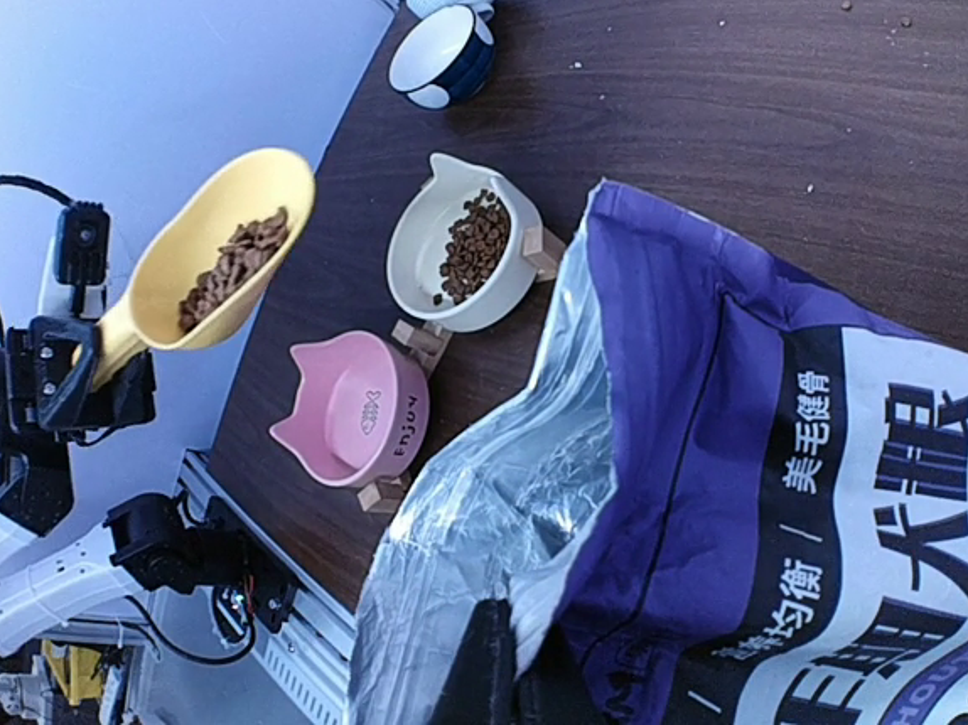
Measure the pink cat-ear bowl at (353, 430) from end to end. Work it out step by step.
True size ≈ 12.8 cm
Edge pixels: (333, 486), (372, 334)
Apparent size = √((372 − 333)² + (486 − 334)²) = 157 px
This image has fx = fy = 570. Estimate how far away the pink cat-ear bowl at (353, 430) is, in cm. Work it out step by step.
Depth = focal length × true size / apparent size = 570 × 12.8 / 157 = 46.5 cm
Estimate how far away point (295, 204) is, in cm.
20.3
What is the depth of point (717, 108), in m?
0.39
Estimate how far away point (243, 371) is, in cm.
65.1
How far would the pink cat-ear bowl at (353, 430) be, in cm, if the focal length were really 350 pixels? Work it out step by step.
Depth = focal length × true size / apparent size = 350 × 12.8 / 157 = 28.5 cm
